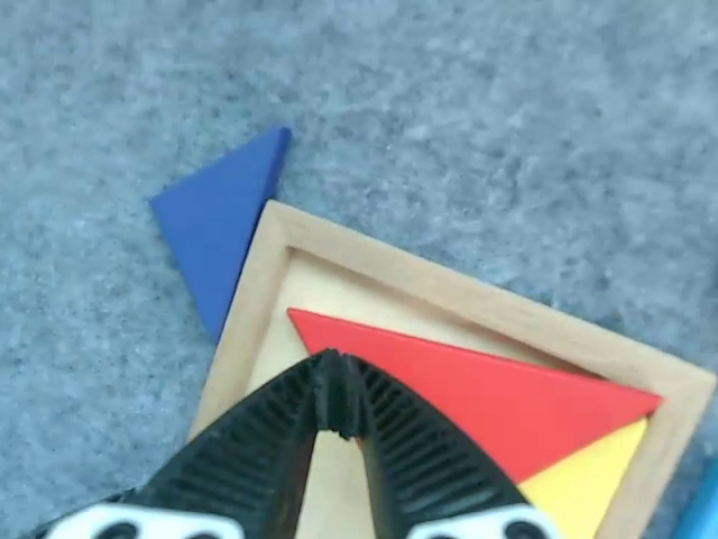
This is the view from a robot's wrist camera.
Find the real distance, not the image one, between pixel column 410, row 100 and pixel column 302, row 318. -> About 7cm
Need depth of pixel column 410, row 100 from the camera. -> About 14cm
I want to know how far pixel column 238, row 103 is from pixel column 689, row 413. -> About 14cm
